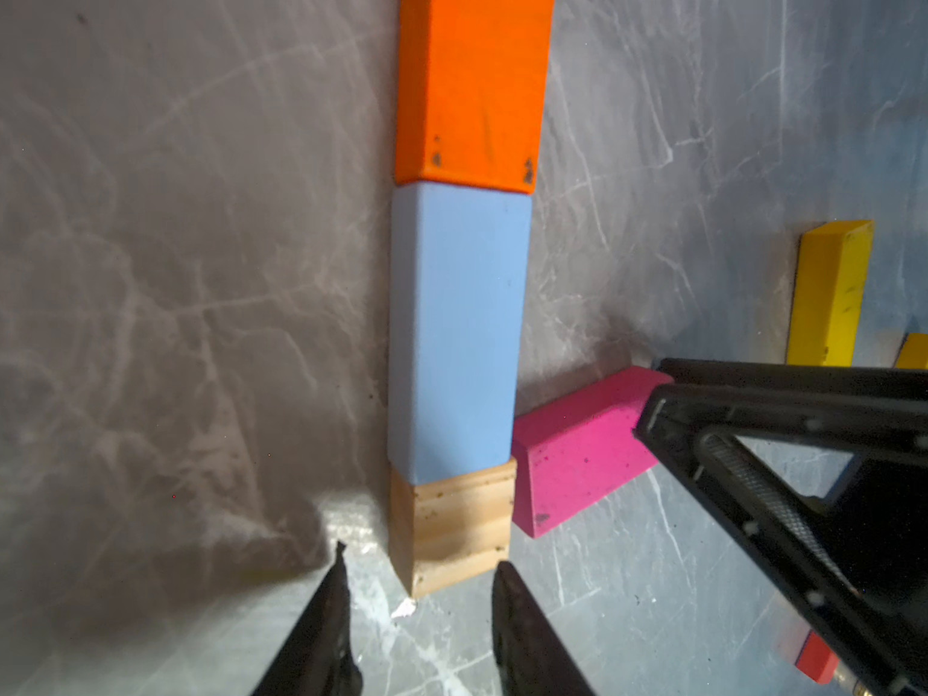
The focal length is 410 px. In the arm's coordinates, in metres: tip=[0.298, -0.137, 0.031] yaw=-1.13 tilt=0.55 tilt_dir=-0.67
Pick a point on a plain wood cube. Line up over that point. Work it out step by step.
Plain wood cube: pixel (454, 526)
Where the gripper would land: (419, 577)
Error right in the picture ≈ 0.009 m
Error up in the picture ≈ 0.010 m
Picture right, in the arm's axes = (cos(yaw), sin(yaw)) = (cos(-1.13), sin(-1.13)) = (0.427, -0.904)
Picture up, in the arm's axes = (-sin(yaw), cos(yaw)) = (0.904, 0.427)
Move = error right × picture right + error up × picture up = 0.009 × (0.427, -0.904) + 0.010 × (0.904, 0.427) = (0.013, -0.004) m
New position = tip + move = (0.298, -0.137) + (0.013, -0.004) = (0.311, -0.141) m
Length of the move = √(0.013² + (-0.004)²) = 0.014 m
Lined up to begin with (within 0.02 m)? 0.014 < 0.02, so yes
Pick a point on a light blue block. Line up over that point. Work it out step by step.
Light blue block: pixel (460, 325)
Where the gripper would land: (419, 577)
Error right in the picture ≈ 0.009 m
Error up in the picture ≈ 0.057 m
Picture right, in the arm's axes = (cos(yaw), sin(yaw)) = (cos(-1.13), sin(-1.13)) = (0.427, -0.904)
Picture up, in the arm's axes = (-sin(yaw), cos(yaw)) = (0.904, 0.427)
Move = error right × picture right + error up × picture up = 0.009 × (0.427, -0.904) + 0.057 × (0.904, 0.427) = (0.055, 0.016) m
New position = tip + move = (0.298, -0.137) + (0.055, 0.016) = (0.353, -0.121) m
Length of the move = √(0.055² + 0.016²) = 0.057 m
Lined up to begin with (within 0.02 m)? 0.057 ≥ 0.02, so no
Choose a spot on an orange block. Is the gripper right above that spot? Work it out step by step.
Orange block: pixel (472, 93)
Where the gripper would land: (419, 577)
Error right in the picture ≈ 0.011 m
Error up in the picture ≈ 0.099 m
Picture right, in the arm's axes = (cos(yaw), sin(yaw)) = (cos(-1.13), sin(-1.13)) = (0.427, -0.904)
Picture up, in the arm's axes = (-sin(yaw), cos(yaw)) = (0.904, 0.427)
Move = error right × picture right + error up × picture up = 0.011 × (0.427, -0.904) + 0.099 × (0.904, 0.427) = (0.094, 0.032) m
New position = tip + move = (0.298, -0.137) + (0.094, 0.032) = (0.392, -0.105) m
Length of the move = √(0.094² + 0.032²) = 0.099 m
Lined up (within 0.02 m)? 0.099 ≥ 0.02, so no
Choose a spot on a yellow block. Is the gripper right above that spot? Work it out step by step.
Yellow block: pixel (829, 295)
Where the gripper would land: (419, 577)
Error right in the picture ≈ 0.199 m
Error up in the picture ≈ 0.053 m
Picture right, in the arm's axes = (cos(yaw), sin(yaw)) = (cos(-1.13), sin(-1.13)) = (0.427, -0.904)
Picture up, in the arm's axes = (-sin(yaw), cos(yaw)) = (0.904, 0.427)
Move = error right × picture right + error up × picture up = 0.199 × (0.427, -0.904) + 0.053 × (0.904, 0.427) = (0.133, -0.157) m
New position = tip + move = (0.298, -0.137) + (0.133, -0.157) = (0.431, -0.294) m
Length of the move = √(0.133² + (-0.157)²) = 0.206 m
Lined up (within 0.02 m)? 0.206 ≥ 0.02, so no
